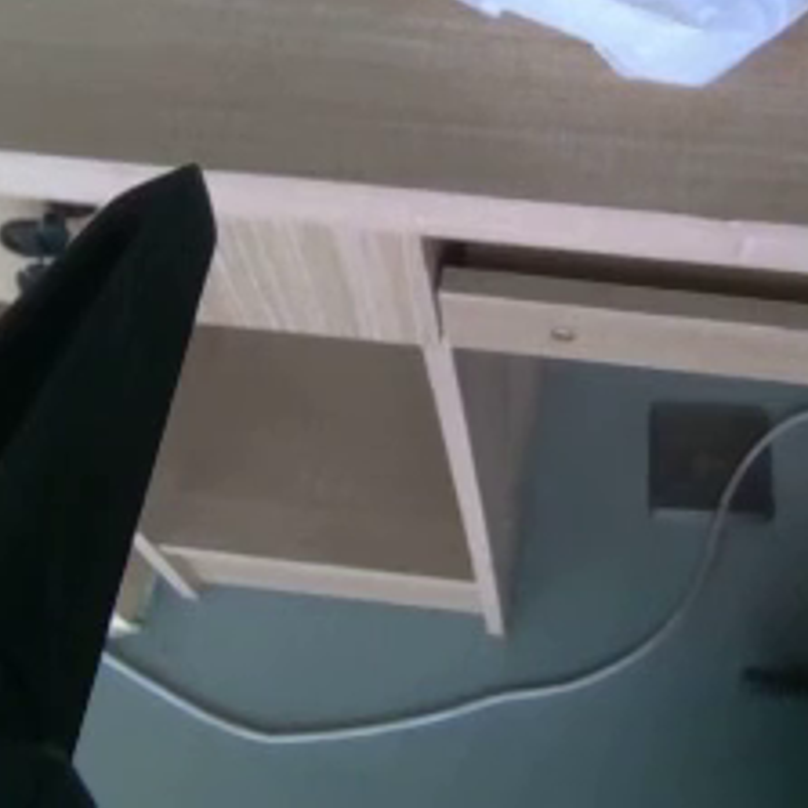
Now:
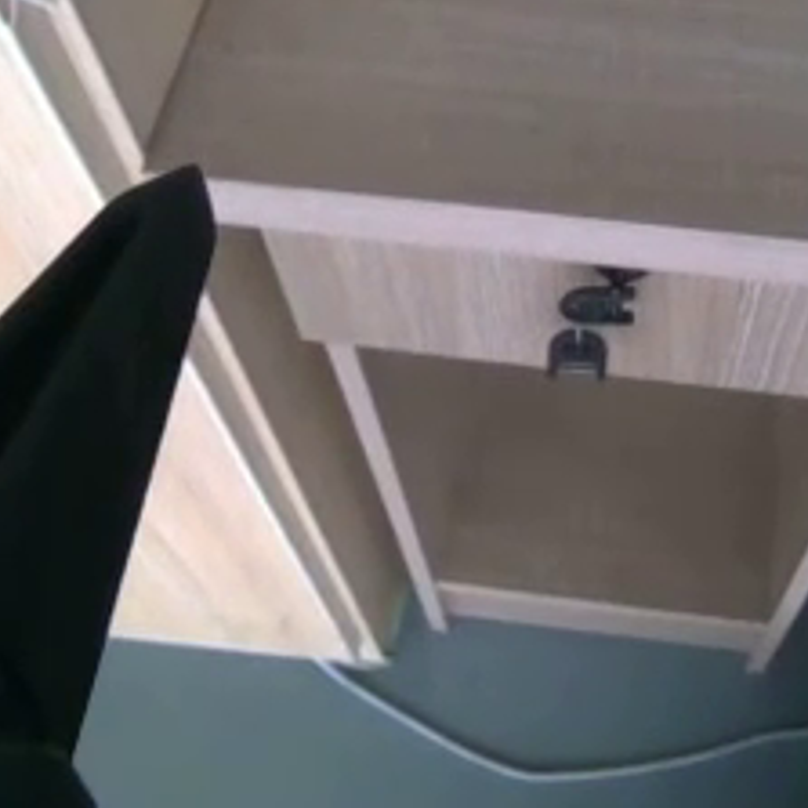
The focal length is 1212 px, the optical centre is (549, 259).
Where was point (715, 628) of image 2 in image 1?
[435, 588]
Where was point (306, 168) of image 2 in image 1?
out of view
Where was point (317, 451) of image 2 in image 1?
out of view
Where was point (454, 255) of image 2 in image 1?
out of view
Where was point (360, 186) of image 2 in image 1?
out of view
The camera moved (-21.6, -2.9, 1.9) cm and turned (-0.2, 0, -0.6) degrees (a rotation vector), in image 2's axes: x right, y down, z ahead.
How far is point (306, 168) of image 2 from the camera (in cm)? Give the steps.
Same point in image 1: out of view, so can't triangulate
Depth by eye ≈ 42.3 cm
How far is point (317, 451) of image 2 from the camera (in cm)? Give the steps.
Same point in image 1: out of view, so can't triangulate
Depth by eye ≈ 68.5 cm
